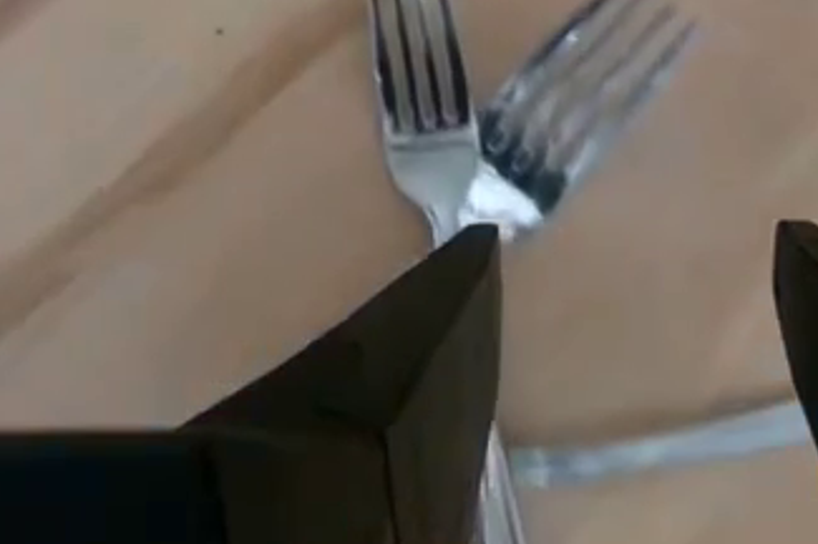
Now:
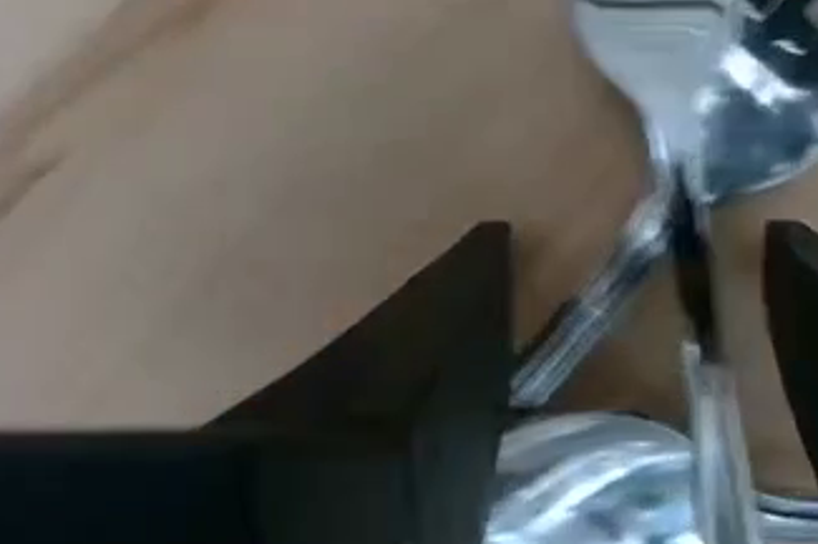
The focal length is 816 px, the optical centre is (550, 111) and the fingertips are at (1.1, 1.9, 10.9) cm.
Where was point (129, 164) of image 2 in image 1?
[120, 277]
